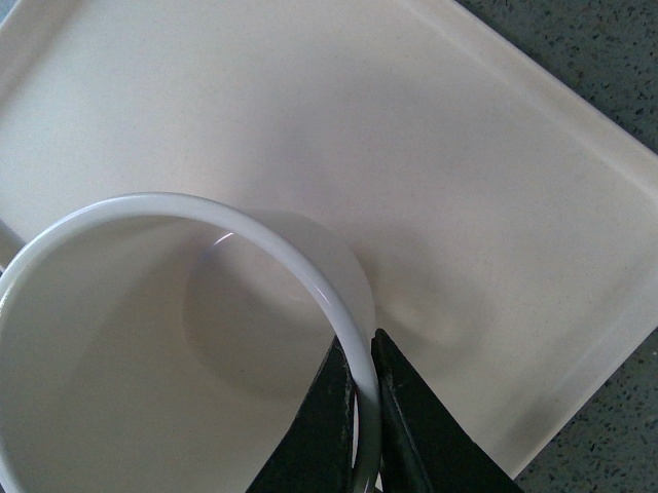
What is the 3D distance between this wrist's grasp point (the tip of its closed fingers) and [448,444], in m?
0.038

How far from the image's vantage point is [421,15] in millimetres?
181

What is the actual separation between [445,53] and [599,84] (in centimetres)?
6.7

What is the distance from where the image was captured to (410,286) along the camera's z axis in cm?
18.1

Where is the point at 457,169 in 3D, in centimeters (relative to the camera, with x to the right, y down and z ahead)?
(5.6, -3.6, 18.0)

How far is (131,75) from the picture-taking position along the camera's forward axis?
19.2 cm

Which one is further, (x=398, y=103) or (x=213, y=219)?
(x=398, y=103)

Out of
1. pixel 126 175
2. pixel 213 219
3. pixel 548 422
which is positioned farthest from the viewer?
pixel 126 175

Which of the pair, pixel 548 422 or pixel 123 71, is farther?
pixel 123 71

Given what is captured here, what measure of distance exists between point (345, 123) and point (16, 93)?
0.160 meters

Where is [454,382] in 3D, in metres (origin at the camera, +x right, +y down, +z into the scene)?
(0.055, 0.058, 0.179)

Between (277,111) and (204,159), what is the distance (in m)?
0.040

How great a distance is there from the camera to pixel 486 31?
173mm

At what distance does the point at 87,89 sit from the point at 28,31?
3.7 cm

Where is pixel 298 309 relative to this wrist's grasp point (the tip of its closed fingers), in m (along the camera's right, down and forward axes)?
(-0.022, 0.004, 0.082)

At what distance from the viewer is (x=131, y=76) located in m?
0.192

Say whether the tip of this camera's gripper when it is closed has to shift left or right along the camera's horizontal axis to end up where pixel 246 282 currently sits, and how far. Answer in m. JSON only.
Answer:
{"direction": "left", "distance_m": 0.045}

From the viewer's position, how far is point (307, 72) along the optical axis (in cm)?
18.5

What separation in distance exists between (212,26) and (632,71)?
7.35 inches

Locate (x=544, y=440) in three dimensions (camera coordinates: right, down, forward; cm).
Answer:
(9.0, 7.9, 16.9)

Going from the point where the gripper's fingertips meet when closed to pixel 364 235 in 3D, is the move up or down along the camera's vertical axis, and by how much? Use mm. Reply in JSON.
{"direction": "up", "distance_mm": 29}

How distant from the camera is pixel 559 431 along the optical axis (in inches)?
6.96

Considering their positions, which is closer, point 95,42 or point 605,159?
point 605,159

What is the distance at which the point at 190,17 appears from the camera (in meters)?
0.189

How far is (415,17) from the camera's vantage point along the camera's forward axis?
18.1cm

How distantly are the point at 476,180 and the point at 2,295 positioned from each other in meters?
0.168

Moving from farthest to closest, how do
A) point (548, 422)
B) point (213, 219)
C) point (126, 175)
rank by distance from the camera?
point (126, 175)
point (548, 422)
point (213, 219)
